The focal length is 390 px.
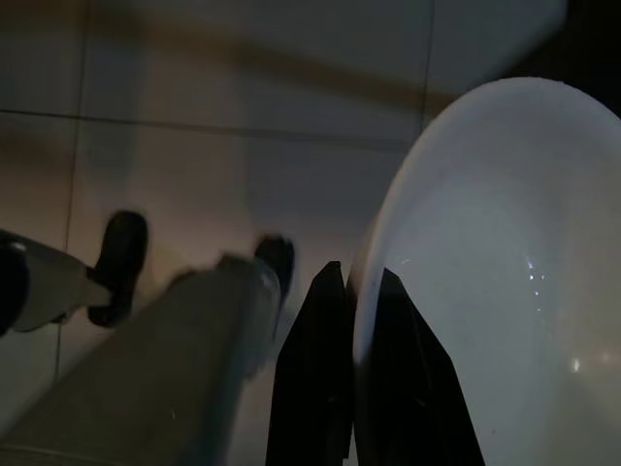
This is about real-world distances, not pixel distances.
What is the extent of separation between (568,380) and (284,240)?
0.537 metres

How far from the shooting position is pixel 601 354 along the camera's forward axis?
0.146 m

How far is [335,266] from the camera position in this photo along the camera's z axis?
111 millimetres

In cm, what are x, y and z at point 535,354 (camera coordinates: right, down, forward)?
(8.2, 4.6, 14.2)

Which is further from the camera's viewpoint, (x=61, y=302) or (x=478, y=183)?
(x=61, y=302)

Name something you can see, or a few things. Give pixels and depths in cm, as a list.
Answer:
- white plate [495, 272]: 13.6 cm

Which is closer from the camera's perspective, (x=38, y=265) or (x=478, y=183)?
(x=478, y=183)

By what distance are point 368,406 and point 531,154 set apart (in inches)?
3.92

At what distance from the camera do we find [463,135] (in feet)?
0.341

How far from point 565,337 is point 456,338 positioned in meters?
0.050

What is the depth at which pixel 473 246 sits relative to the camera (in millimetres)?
132

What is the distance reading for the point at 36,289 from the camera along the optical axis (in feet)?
1.289

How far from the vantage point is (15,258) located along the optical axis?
1.176 feet

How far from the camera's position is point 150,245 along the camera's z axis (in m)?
0.653

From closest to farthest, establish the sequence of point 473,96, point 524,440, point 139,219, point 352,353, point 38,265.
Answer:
1. point 352,353
2. point 473,96
3. point 524,440
4. point 38,265
5. point 139,219

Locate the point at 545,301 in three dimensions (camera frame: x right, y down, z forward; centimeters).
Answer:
(8.8, 2.7, 14.5)

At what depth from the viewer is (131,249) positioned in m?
0.632

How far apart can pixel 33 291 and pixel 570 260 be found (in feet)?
1.462
